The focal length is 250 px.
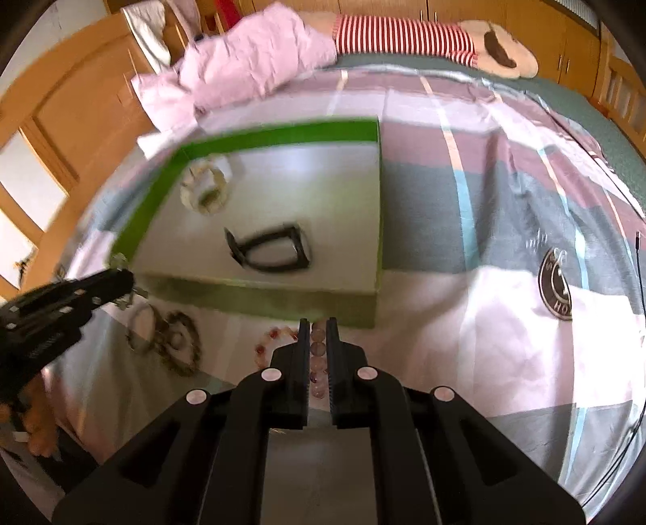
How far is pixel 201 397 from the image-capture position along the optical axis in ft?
0.21

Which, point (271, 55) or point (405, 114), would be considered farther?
point (271, 55)

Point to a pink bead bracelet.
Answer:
(317, 351)

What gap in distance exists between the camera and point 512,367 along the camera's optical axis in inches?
5.79

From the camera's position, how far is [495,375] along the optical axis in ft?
0.49

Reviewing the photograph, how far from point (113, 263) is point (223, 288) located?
0.10 metres

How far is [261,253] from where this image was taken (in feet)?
0.82

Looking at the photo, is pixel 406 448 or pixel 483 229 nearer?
pixel 406 448

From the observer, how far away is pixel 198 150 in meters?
0.29

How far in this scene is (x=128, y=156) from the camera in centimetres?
47.2

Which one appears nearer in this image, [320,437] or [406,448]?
[406,448]

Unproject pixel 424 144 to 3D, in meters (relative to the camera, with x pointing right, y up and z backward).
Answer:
(0.149, 0.168, -0.303)

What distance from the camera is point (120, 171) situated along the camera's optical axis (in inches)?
17.84

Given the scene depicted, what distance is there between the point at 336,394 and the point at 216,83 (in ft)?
2.07

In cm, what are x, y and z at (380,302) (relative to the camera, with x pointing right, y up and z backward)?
(5.2, -3.3, -20.3)

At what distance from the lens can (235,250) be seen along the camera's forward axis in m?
0.24

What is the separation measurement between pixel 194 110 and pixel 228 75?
13.3 cm

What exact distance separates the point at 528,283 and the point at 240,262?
0.944 feet
